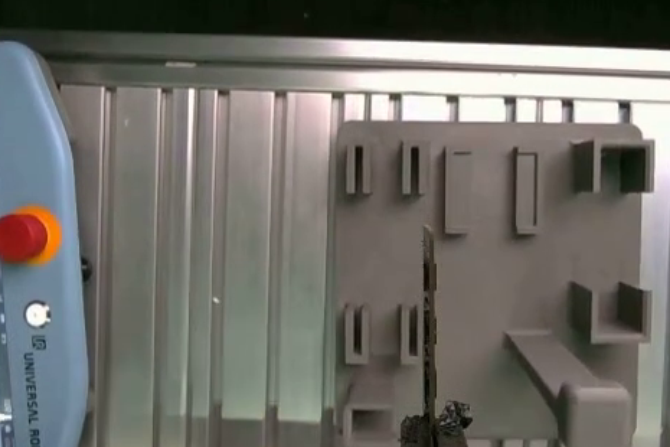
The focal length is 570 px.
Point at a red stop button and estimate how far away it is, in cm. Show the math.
Location: (16, 234)
Endpoints: (18, 214), (18, 263)
Size in the image = 263 − 214 = 49 px
Physical size ≈ 2.9 cm
Depth = focal length × physical size / size in the image = 570 × 2.9 / 49 = 33.7 cm
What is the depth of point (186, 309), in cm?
39.6
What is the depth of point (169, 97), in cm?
39.8
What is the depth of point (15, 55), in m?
0.352
